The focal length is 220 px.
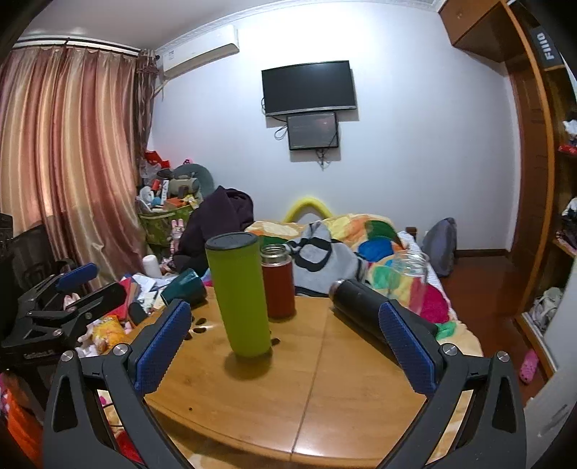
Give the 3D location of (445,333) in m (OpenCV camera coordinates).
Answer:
(0.391, 0.225, 0.397)

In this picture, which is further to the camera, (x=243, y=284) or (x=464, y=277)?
(x=464, y=277)

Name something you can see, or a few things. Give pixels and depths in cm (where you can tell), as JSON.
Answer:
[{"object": "black bottle", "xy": [371, 310], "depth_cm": 30.4}, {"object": "teal bowl", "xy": [184, 285], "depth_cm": 42.1}, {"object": "clear glass jar", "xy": [409, 274]}, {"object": "red flask", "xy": [278, 285], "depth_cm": 37.1}]

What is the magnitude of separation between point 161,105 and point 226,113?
889mm

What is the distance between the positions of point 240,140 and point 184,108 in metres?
0.773

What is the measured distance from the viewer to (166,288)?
1.350 ft

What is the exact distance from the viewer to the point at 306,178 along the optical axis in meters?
1.822

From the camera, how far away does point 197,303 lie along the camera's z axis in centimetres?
45.1

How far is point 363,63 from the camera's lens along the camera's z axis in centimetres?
131.7

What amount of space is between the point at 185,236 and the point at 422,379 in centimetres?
123.7

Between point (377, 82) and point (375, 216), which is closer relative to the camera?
point (375, 216)

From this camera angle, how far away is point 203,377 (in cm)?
25.7

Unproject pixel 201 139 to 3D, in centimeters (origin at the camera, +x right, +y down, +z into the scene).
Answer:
(-79.5, -97.8, 190.5)

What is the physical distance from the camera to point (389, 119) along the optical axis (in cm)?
145.5

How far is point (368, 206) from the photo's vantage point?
1.767m

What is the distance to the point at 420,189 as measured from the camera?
5.197ft

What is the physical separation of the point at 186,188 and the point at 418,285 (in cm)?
197.9

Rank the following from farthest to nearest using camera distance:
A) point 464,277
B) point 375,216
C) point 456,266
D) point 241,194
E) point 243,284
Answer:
point 456,266 → point 464,277 → point 241,194 → point 375,216 → point 243,284
